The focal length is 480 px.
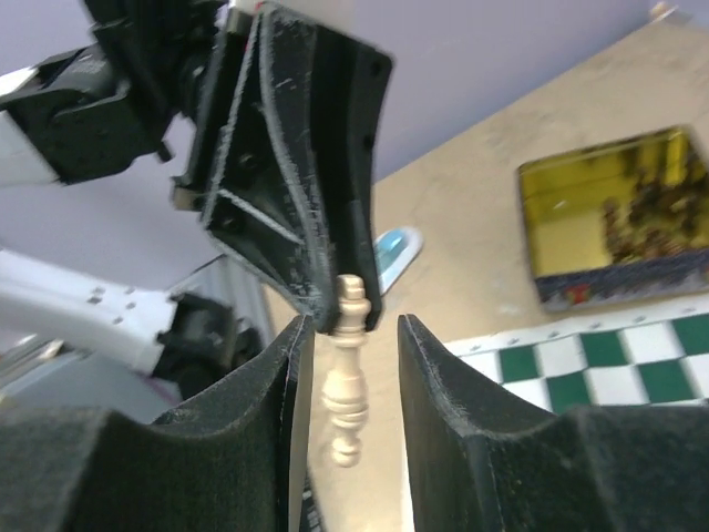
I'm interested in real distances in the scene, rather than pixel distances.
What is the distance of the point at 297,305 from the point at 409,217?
1.564ft

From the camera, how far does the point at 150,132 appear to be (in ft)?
0.896

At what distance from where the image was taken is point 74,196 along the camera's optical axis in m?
0.646

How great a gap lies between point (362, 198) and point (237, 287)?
53.2cm

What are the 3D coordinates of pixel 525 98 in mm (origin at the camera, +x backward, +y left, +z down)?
(-720, -257, -252)

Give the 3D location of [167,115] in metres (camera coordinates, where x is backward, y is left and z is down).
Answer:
(-0.279, 0.108, -0.087)

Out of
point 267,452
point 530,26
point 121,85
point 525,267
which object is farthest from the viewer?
point 530,26

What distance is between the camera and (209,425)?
0.222 feet

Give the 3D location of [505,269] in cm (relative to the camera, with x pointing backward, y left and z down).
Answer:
(-52.2, -16.5, 0.4)

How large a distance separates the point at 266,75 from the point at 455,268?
40.4cm

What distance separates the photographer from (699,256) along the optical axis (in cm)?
38.0

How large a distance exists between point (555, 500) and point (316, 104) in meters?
0.187

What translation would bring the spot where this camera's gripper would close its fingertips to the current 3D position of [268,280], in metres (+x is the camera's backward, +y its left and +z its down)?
(-0.052, 0.036, -0.011)

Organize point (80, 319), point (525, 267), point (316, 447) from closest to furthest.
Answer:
1. point (80, 319)
2. point (316, 447)
3. point (525, 267)

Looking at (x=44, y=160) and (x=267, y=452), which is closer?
(x=267, y=452)

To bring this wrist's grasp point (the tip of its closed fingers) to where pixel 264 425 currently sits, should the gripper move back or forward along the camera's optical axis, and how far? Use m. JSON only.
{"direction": "back", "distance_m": 0.078}

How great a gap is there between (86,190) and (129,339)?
12.45 inches

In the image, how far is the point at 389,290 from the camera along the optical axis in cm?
57.7

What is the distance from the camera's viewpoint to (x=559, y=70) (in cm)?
74.7

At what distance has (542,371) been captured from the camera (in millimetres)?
427

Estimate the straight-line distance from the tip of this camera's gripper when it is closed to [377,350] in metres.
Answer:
0.383

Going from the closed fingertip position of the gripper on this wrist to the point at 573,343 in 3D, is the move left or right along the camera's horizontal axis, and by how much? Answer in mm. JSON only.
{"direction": "right", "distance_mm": 198}

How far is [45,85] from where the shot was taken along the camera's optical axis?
265 millimetres

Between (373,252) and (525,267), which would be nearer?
(373,252)

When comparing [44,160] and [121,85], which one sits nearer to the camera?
[121,85]

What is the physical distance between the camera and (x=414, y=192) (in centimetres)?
68.3

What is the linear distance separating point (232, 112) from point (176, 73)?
0.270ft
